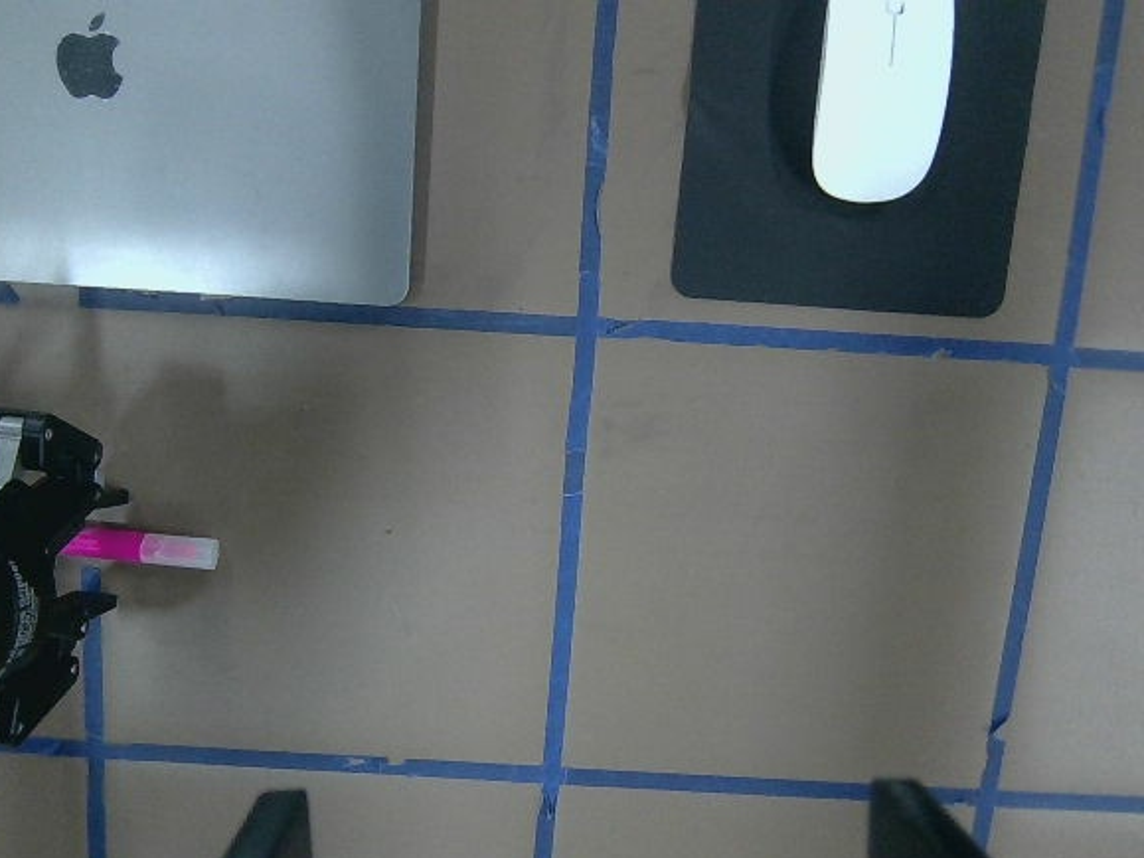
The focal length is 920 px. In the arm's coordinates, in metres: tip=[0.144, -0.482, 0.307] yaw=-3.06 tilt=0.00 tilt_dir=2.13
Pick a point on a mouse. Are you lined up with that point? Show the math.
Mouse: pixel (888, 48)
Where the gripper would land: (540, 517)
Gap right in the picture ≈ 0.159 m
Gap up in the picture ≈ 0.216 m
Picture right, in the arm's axes = (cos(yaw), sin(yaw)) = (cos(-3.06), sin(-3.06)) = (-0.997, -0.082)
Picture up, in the arm's axes = (-sin(yaw), cos(yaw)) = (0.082, -0.997)
Move = gap right * picture right + gap up * picture up = 0.159 * (-0.997, -0.082) + 0.216 * (0.082, -0.997) = (-0.141, -0.228) m
New position = tip + move = (0.144, -0.482) + (-0.141, -0.228) = (0.003, -0.710) m
Distance to move = sqrt((-0.141)^2 + (-0.228)^2) = 0.268 m
Lined up (within 0.02 m)? 0.268 >= 0.02, so no
